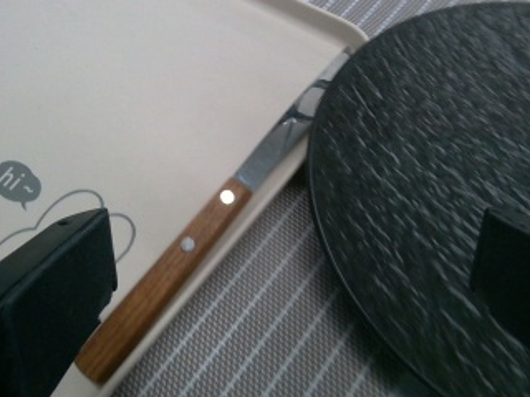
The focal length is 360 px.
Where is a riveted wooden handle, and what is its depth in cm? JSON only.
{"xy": [128, 325], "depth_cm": 14.5}
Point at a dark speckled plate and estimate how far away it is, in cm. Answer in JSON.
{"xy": [461, 123], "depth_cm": 17.3}
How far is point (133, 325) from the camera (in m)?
0.14
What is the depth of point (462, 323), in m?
0.13
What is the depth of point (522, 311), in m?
0.08
